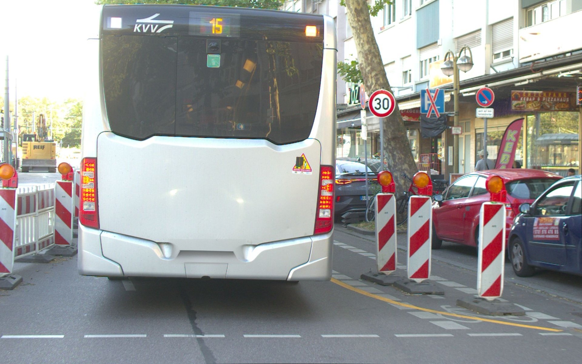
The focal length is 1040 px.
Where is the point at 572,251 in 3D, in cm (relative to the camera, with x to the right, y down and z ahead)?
(361, 92, 1324)

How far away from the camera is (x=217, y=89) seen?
32.1 feet

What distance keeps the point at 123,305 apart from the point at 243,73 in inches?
117

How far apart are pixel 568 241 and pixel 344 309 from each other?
3580 millimetres

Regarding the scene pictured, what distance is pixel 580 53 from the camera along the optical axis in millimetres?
22316

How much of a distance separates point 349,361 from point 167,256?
2340 mm

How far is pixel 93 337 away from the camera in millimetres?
9321

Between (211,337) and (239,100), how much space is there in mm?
2196

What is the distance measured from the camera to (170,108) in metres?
9.74

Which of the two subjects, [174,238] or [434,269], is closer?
[174,238]

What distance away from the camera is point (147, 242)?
31.9 ft

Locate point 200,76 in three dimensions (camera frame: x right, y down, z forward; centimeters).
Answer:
(-83, -94, 975)

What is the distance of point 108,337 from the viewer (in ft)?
30.4

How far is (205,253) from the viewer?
9.75 metres

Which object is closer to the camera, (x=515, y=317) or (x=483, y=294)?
(x=515, y=317)

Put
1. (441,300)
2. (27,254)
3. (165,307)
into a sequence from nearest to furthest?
1. (165,307)
2. (441,300)
3. (27,254)

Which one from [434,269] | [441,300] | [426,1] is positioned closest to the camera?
[441,300]

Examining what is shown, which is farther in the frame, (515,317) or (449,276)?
(449,276)

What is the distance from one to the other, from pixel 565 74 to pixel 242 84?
1448cm

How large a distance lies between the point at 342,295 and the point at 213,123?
3476 mm

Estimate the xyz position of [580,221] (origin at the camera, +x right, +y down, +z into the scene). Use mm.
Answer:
(3587, 528, 12798)

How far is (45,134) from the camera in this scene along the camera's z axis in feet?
258

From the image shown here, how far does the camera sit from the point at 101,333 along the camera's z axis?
939 cm
